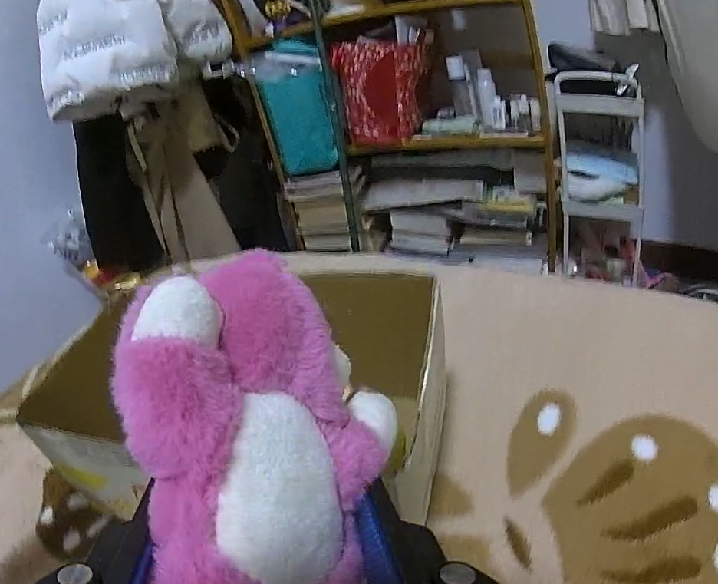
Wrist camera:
Estimate the distance between the camera and the spot at pixel x=75, y=246. (in m) Number only. Answer: 1.119
How far away from the viewer does the spot at pixel x=449, y=494 sit (m)? Number only. Answer: 0.277
Between the spot at pixel x=462, y=80 and the spot at pixel x=449, y=494, how far is it (m)? Number only. Answer: 0.997
Distance of the spot at pixel x=144, y=390 from the lens (m)? Number only. Answer: 0.082
Along the viewing direction, how far away is the spot at pixel x=147, y=5 (m)? Number only. Answer: 0.801
Give the depth of the spot at pixel x=462, y=80 relative to the camera. (in m) Number only. Answer: 1.029
The spot at pixel x=562, y=111 is how far from the camera (m)? Number only. Answer: 0.866
Checking: how far is the spot at pixel x=246, y=297 from the spot at pixel x=144, y=390 (m)? Number only. Answer: 0.033
